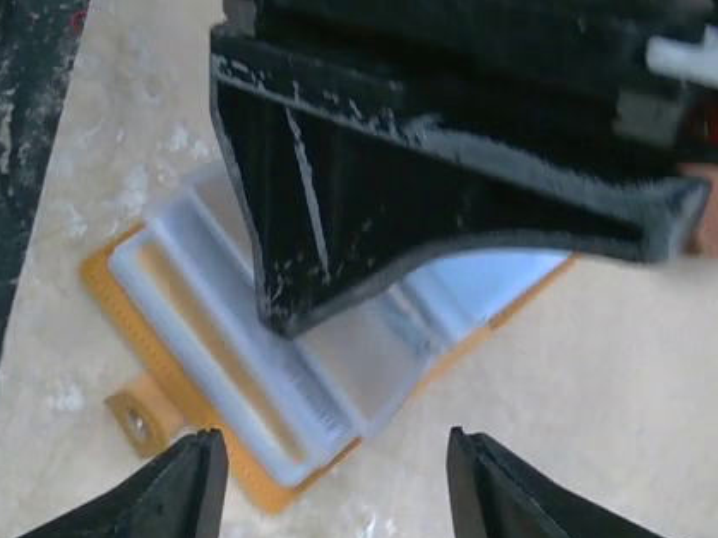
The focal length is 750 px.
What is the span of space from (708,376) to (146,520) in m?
0.25

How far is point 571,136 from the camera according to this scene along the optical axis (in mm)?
126

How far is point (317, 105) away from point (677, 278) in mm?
197

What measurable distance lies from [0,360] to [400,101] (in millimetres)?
169

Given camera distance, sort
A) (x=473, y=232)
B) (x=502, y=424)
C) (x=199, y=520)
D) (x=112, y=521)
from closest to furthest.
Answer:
(x=112, y=521) → (x=199, y=520) → (x=473, y=232) → (x=502, y=424)

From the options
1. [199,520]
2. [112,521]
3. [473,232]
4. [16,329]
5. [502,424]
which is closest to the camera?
[112,521]

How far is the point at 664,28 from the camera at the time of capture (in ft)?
0.35

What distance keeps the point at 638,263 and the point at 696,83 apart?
0.03 meters

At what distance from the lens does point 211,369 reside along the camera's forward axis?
0.24m

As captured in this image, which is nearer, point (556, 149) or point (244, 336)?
point (556, 149)

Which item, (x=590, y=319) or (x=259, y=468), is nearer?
(x=259, y=468)

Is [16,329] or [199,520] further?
[16,329]

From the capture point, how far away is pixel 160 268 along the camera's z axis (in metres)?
0.24

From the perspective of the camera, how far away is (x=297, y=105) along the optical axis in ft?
0.47

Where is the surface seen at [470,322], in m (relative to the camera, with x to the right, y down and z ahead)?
(0.039, 0.019, 0.261)

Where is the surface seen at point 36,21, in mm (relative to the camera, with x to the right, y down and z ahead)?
(-115, -88, 263)

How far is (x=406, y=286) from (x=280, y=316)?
0.218 feet

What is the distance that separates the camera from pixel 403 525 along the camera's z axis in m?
0.25

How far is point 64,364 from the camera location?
23.7 cm

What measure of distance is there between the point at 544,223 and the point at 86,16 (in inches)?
7.57

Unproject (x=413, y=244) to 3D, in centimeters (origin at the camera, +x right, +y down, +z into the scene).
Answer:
(1.2, -0.5, 15.9)

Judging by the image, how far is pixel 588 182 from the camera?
11.6 centimetres

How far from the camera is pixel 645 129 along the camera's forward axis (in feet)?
0.37
